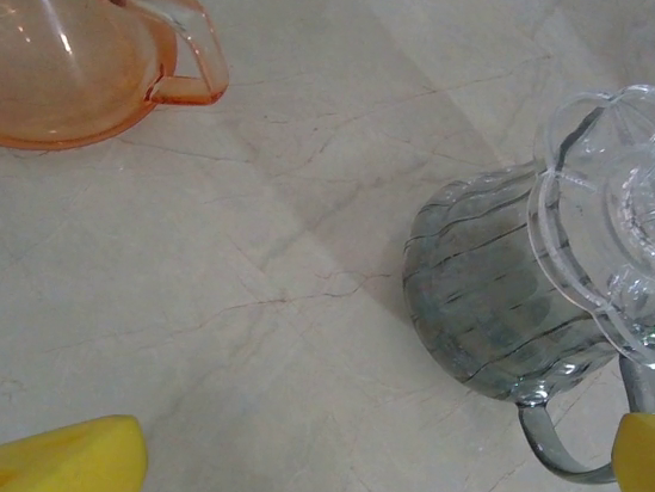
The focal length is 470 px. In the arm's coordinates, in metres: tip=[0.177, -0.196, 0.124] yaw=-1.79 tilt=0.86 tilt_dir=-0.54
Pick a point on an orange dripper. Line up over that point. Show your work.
Orange dripper: at (72, 59)
Where the gripper would land: (286, 437)
Offset right in the image ≈ -0.092 m
Offset up in the image ≈ 0.134 m
Image right, in the arm's axes = (cos(yaw), sin(yaw)) = (cos(-1.79), sin(-1.79)) = (-0.217, -0.976)
Image up, in the arm's axes = (-sin(yaw), cos(yaw)) = (0.976, -0.217)
Move = offset right · image right + offset up · image up = -0.092 · (-0.217, -0.976) + 0.134 · (0.976, -0.217) = (0.151, 0.061) m
Target = tip + move = (0.177, -0.196) + (0.151, 0.061) = (0.328, -0.135) m
Length of the move = √(0.151² + 0.061²) = 0.163 m
Lined up already (within 0.02 m)? 0.163 ≥ 0.02, so no
